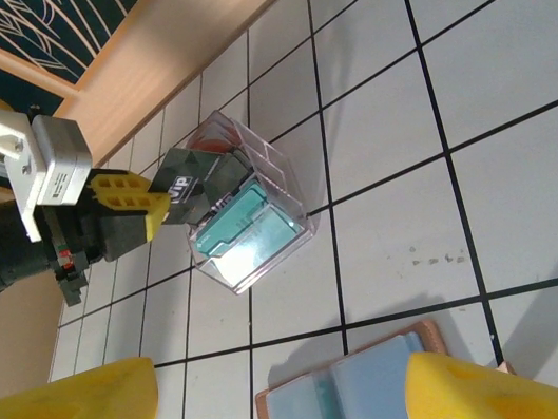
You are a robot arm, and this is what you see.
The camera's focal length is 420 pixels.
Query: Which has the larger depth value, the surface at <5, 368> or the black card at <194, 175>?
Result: the surface at <5, 368>
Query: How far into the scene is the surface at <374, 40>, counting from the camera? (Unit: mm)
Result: around 369 mm
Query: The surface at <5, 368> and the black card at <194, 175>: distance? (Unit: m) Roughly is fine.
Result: around 0.62 m
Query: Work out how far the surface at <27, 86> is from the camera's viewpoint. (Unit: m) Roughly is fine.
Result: around 0.67 m
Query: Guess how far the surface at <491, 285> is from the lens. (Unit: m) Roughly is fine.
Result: around 0.24 m
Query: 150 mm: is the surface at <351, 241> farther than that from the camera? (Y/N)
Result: Y
